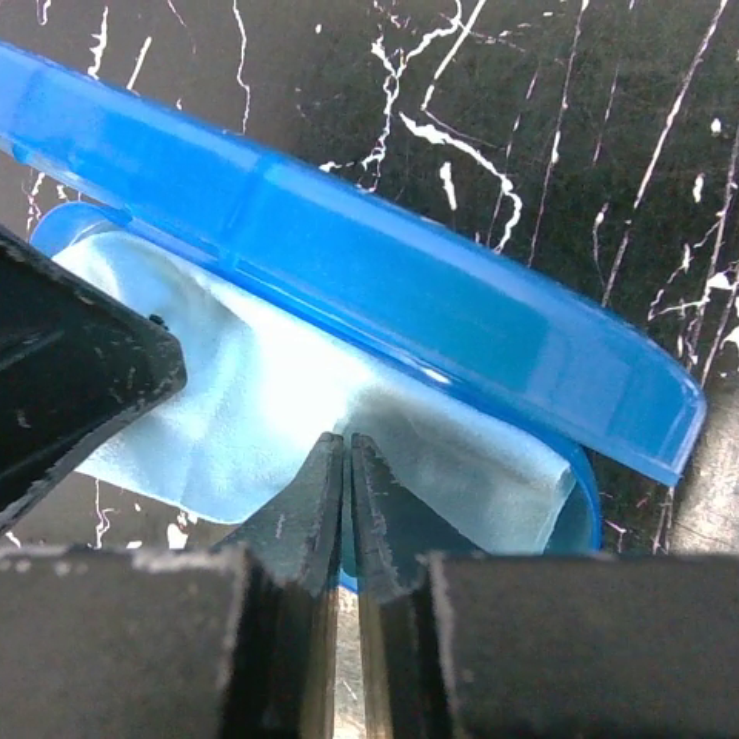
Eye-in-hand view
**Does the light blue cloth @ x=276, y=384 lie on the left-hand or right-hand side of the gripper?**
The light blue cloth @ x=276, y=384 lies to the gripper's left.

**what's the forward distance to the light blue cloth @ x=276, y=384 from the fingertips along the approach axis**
Along the gripper's pointing direction, the light blue cloth @ x=276, y=384 lies ahead of the fingertips by 1.0 centimeters.

